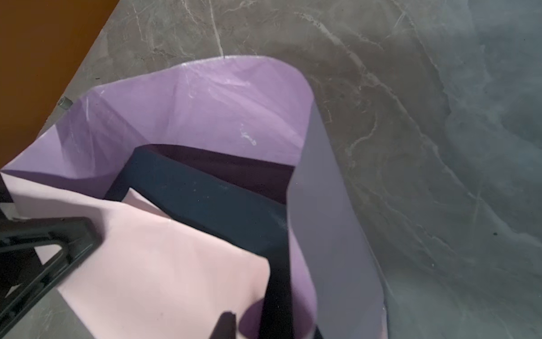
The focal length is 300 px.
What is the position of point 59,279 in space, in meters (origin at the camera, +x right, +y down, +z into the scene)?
(-0.104, 0.050, 0.148)

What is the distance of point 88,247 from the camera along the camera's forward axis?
0.484 feet

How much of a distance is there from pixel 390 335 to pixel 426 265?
0.047m

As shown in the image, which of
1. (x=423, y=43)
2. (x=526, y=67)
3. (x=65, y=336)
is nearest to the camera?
(x=526, y=67)

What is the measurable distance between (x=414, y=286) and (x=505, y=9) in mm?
211

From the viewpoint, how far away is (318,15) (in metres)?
0.324

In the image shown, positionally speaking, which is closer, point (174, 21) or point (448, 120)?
point (448, 120)

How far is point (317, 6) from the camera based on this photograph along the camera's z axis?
329mm

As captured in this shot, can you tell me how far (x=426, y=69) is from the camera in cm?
24.6

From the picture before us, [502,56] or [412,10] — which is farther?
[412,10]

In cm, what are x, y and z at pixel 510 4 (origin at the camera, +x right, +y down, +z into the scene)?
(18.7, -12.1, 23.4)

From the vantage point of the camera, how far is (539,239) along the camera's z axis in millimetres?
179

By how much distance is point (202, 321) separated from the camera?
0.407 ft

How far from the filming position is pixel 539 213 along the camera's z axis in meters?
0.183

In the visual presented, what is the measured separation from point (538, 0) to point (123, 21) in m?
0.590

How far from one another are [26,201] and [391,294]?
219 mm

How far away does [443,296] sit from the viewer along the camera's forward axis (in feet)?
0.621

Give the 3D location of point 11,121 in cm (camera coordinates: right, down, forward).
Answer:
(-47.8, -8.4, 54.3)

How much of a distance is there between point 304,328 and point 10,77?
26.90 inches

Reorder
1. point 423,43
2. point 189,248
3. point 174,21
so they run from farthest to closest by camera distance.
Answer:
1. point 174,21
2. point 423,43
3. point 189,248

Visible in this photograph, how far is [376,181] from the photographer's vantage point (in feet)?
0.762

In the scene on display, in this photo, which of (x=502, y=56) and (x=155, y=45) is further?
(x=155, y=45)

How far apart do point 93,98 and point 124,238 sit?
0.329 feet
